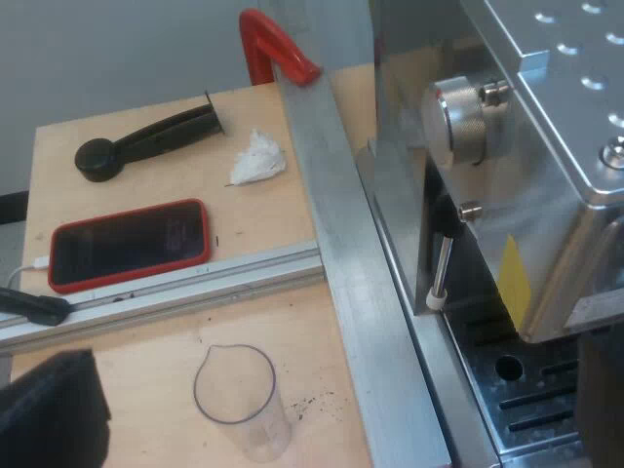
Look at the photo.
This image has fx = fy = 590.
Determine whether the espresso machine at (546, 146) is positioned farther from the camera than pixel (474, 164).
no
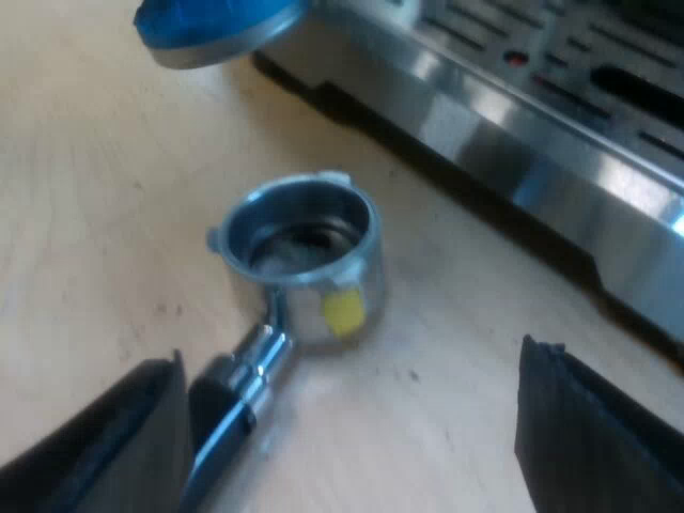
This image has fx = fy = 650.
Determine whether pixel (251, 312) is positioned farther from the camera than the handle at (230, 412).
yes
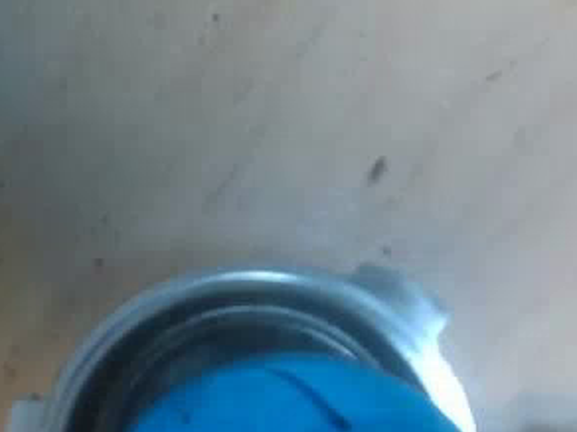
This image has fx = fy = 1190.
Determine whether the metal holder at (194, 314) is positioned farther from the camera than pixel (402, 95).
no
